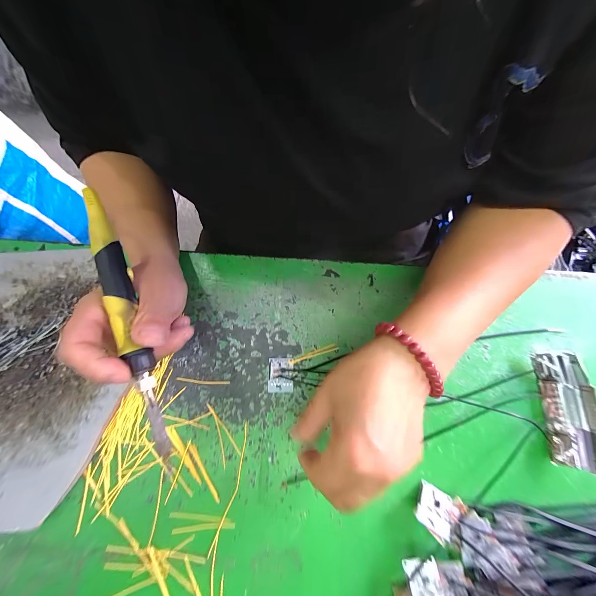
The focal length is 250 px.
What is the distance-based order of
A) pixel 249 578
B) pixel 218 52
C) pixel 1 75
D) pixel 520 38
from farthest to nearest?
pixel 1 75 > pixel 218 52 > pixel 249 578 > pixel 520 38

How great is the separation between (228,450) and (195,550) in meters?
0.08

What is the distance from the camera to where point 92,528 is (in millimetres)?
216

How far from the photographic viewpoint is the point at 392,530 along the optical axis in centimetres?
21.5

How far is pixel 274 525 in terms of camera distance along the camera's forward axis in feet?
0.71

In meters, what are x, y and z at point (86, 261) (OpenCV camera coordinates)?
(-0.232, -0.040, 0.277)

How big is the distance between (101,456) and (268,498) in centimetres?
15.6

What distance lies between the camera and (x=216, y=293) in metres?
0.28

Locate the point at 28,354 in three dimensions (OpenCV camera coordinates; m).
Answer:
(-0.262, 0.055, 0.246)

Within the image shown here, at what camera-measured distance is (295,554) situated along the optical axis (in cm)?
21.1

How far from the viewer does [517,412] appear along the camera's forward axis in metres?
0.24

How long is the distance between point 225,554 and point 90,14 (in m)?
0.44

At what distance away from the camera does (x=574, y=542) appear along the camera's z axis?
0.21m

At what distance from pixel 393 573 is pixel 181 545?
0.18 meters

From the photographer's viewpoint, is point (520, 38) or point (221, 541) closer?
point (520, 38)

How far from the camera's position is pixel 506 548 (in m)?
0.21

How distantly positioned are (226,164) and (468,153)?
0.23 meters

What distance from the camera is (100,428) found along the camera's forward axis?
233mm

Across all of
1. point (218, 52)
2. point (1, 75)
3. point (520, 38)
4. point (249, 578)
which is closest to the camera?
point (520, 38)

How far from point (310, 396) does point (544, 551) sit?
218mm

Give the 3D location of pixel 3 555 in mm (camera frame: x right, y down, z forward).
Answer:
(-246, 216, 212)

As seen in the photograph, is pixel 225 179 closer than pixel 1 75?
Yes
